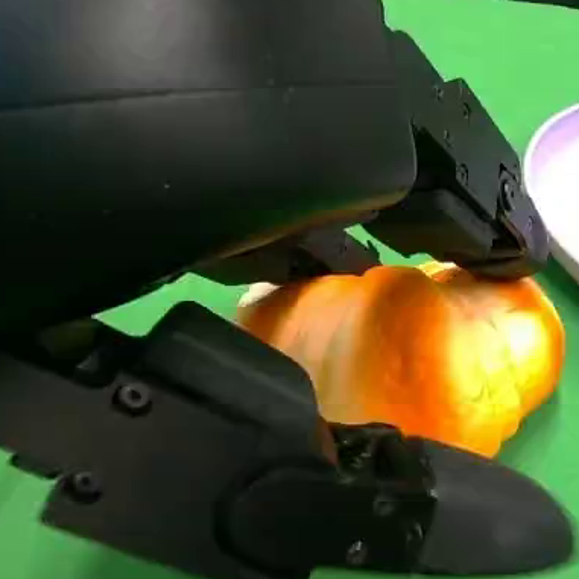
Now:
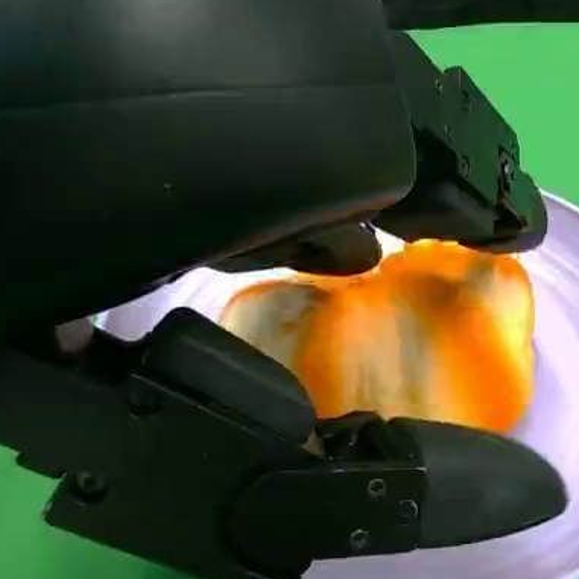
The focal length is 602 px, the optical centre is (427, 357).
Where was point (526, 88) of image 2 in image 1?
out of view
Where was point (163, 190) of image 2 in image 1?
on the gripper
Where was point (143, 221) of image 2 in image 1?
on the gripper
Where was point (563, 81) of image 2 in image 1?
out of view
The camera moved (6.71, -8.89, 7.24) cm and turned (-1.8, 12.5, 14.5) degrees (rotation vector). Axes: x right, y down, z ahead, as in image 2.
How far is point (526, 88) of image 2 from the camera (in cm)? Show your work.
Same point in image 1: out of view, so can't triangulate
Estimated depth ≈ 37.6 cm
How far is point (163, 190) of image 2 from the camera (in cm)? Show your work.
Same point in image 1: it moves with the camera, so can't triangulate
Estimated depth ≈ 6.1 cm
